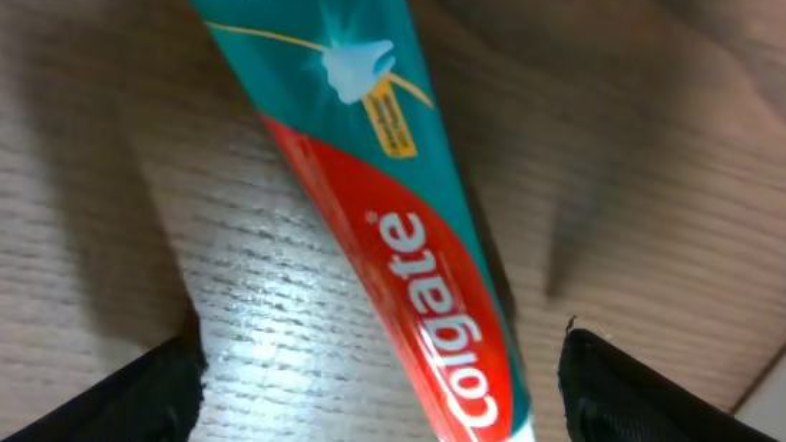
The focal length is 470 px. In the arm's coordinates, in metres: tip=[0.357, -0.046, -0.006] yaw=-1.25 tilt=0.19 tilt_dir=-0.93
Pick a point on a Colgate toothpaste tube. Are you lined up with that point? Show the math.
Colgate toothpaste tube: pixel (367, 178)
Going straight down, the gripper lands at: (359, 329)
Gap right in the picture ≈ -0.002 m
Gap up in the picture ≈ 0.043 m
Picture right, in the arm's axes = (cos(yaw), sin(yaw)) = (cos(-1.25), sin(-1.25)) = (0.315, -0.949)
Picture up, in the arm's axes = (-sin(yaw), cos(yaw)) = (0.949, 0.315)
Move = gap right · picture right + gap up · picture up = -0.002 · (0.315, -0.949) + 0.043 · (0.949, 0.315) = (0.040, 0.015) m
Target = tip + move = (0.357, -0.046) + (0.040, 0.015) = (0.397, -0.031) m
Length of the move = √(0.040² + 0.015²) = 0.043 m
Lined up (within 0.02 m)? 0.043 ≥ 0.02, so no
